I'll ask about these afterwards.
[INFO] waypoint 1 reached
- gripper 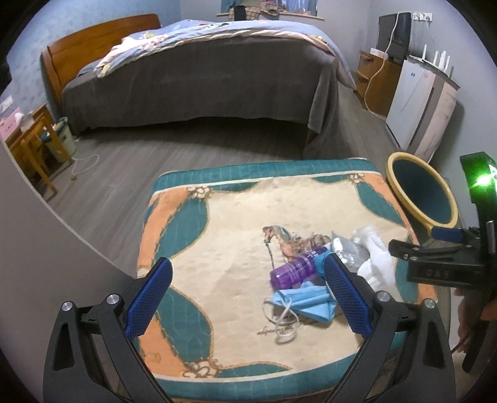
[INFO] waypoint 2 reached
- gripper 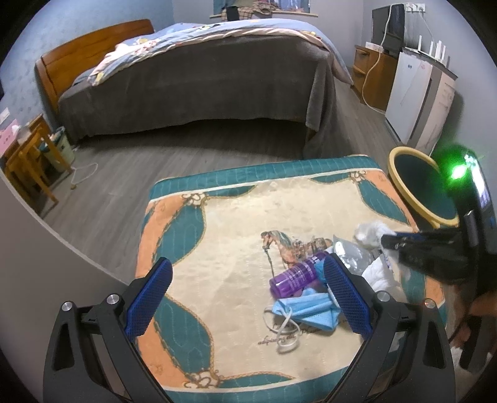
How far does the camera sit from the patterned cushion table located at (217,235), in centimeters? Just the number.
29.6
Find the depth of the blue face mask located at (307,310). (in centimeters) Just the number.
19.1
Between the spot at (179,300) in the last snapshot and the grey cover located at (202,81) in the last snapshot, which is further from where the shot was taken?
grey cover located at (202,81) in the last snapshot
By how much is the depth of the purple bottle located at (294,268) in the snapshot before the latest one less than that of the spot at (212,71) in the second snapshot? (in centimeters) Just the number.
36.3
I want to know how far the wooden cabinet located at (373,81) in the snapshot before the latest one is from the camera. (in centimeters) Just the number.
99.8
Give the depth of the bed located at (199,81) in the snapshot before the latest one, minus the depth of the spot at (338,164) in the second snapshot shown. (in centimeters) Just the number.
29.1
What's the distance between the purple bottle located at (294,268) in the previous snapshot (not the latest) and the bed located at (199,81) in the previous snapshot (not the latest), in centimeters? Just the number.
77.5
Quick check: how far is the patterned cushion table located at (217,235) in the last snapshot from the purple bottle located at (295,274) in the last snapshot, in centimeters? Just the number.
13.5
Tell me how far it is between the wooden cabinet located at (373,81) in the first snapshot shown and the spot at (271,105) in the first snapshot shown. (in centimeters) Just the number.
108.6
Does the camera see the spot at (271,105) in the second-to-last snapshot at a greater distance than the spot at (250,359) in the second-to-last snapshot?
yes
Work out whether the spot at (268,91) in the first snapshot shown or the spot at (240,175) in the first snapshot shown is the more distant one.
spot at (268,91) in the first snapshot shown
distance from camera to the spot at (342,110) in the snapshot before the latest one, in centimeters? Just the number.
114.3
